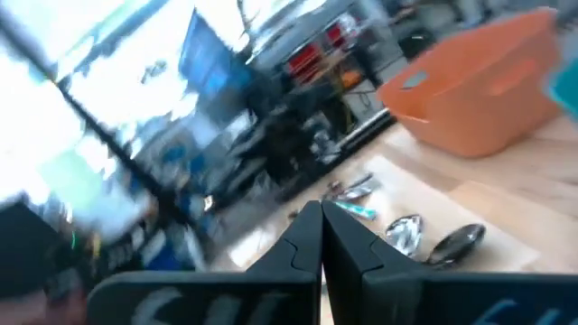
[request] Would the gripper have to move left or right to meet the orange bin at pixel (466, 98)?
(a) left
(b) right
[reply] (b) right
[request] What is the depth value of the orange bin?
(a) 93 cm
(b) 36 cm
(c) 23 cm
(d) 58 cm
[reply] (b) 36 cm
